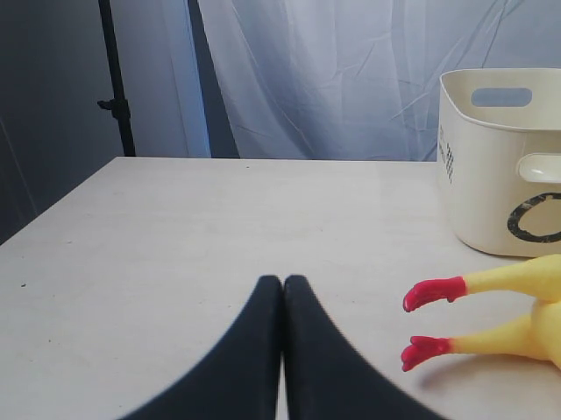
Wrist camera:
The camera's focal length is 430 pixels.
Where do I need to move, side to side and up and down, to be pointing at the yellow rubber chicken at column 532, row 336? Right by 182 millimeters, down by 138 millimeters
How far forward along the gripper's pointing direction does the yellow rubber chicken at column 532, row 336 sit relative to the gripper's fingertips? 158 millimeters
